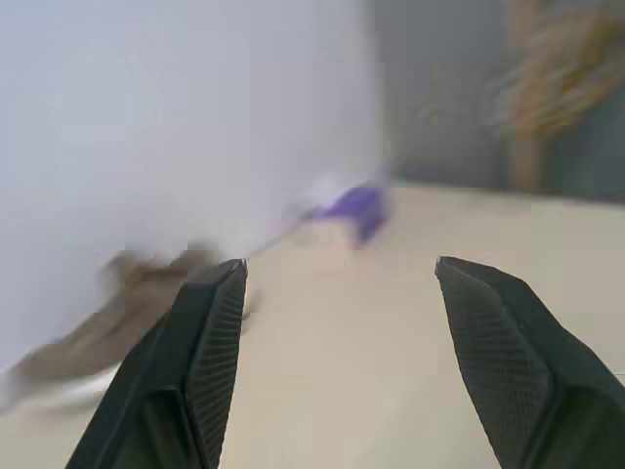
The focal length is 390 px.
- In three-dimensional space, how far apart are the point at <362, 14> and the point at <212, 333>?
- 91.4 centimeters
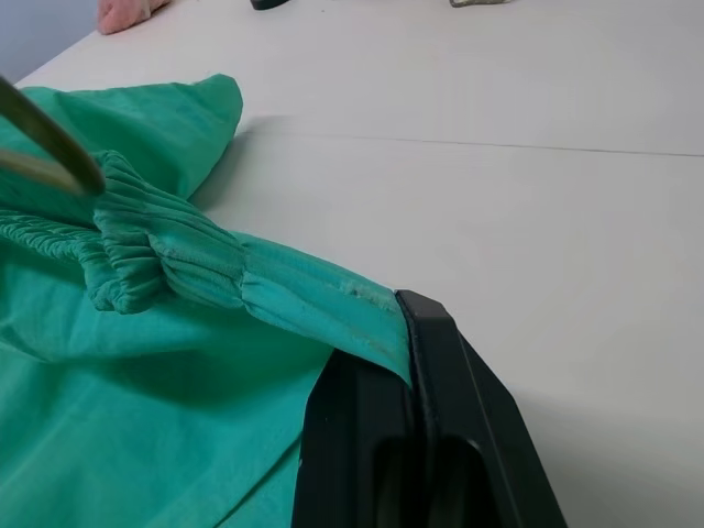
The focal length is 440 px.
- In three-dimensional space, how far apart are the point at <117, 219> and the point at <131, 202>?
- 0.5 centimeters
